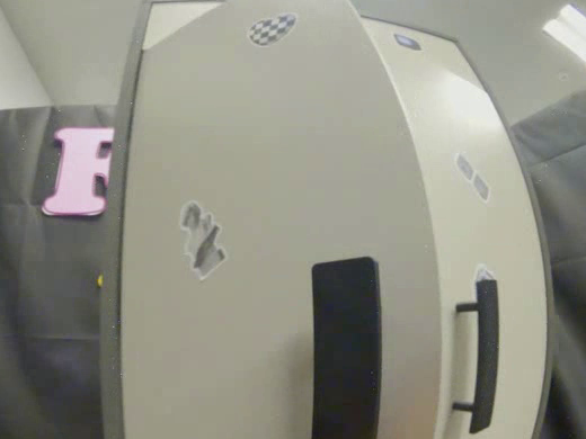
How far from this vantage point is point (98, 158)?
1.041 m

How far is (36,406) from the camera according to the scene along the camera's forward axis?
0.635 metres

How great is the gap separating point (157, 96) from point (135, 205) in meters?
0.147

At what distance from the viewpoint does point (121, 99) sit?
37.4cm

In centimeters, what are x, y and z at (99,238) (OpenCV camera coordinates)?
(-56.2, 4.9, 94.4)

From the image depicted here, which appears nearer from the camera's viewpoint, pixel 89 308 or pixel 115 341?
pixel 115 341

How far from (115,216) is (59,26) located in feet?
9.335

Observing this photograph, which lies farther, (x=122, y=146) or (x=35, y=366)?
(x=35, y=366)

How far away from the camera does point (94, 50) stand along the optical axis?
7.584 ft

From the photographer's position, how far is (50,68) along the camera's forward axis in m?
2.343

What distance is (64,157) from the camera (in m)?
0.989

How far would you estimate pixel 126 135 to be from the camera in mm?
349

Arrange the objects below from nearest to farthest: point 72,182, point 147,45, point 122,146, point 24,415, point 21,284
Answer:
point 122,146 < point 147,45 < point 24,415 < point 21,284 < point 72,182

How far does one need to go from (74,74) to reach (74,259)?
2.596 metres

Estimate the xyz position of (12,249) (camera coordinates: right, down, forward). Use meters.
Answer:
(-0.783, 0.068, 0.791)

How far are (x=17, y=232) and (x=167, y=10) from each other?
0.823 metres

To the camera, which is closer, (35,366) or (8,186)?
(35,366)

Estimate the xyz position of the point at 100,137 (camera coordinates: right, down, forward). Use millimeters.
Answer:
(-625, -341, 1071)

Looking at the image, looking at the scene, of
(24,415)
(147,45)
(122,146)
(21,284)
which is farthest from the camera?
(21,284)

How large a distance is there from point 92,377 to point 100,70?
2873 mm

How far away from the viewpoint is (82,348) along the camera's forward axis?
779 mm

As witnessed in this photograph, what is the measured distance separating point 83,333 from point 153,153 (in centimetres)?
76.6

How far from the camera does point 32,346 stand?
70.7 centimetres
